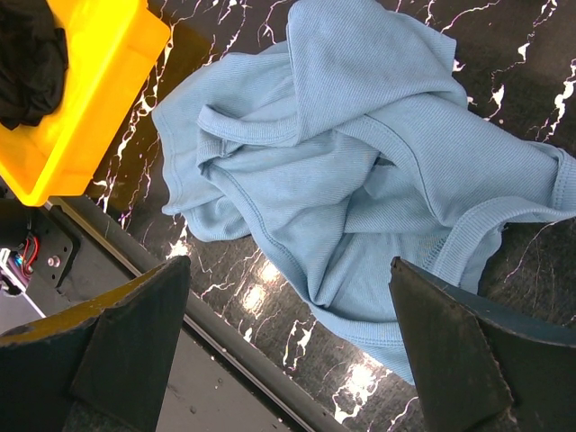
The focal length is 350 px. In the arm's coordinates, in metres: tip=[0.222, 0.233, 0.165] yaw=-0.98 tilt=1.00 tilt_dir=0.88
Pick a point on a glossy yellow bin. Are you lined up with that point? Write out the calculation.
Glossy yellow bin: pixel (117, 40)
Going straight down, the gripper lands at: (361, 255)
Error right in the picture ≈ -0.206 m
Error up in the picture ≈ 0.196 m
Picture right, in the arm's axes = (cos(yaw), sin(yaw)) = (cos(-0.98), sin(-0.98)) = (0.557, -0.830)
Picture up, in the arm's axes = (-sin(yaw), cos(yaw)) = (0.830, 0.557)
Move = error right × picture right + error up × picture up = -0.206 × (0.557, -0.830) + 0.196 × (0.830, 0.557) = (0.048, 0.280) m
Goal = tip + move = (0.222, 0.233) + (0.048, 0.280) = (0.270, 0.513) m
Length of the move = √(0.048² + 0.280²) = 0.284 m
Lined up (within 0.02 m)? 0.284 ≥ 0.02, so no
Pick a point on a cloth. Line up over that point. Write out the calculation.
Cloth: pixel (335, 146)
Going straight down, the gripper lands at: (361, 255)
Error right in the picture ≈ -0.008 m
Error up in the picture ≈ 0.079 m
Picture right, in the arm's axes = (cos(yaw), sin(yaw)) = (cos(-0.98), sin(-0.98)) = (0.557, -0.830)
Picture up, in the arm's axes = (-sin(yaw), cos(yaw)) = (0.830, 0.557)
Move = error right × picture right + error up × picture up = -0.008 × (0.557, -0.830) + 0.079 × (0.830, 0.557) = (0.061, 0.051) m
Goal = tip + move = (0.222, 0.233) + (0.061, 0.051) = (0.283, 0.284) m
Length of the move = √(0.061² + 0.051²) = 0.080 m
Lined up to begin with (within 0.02 m)? 0.080 ≥ 0.02, so no
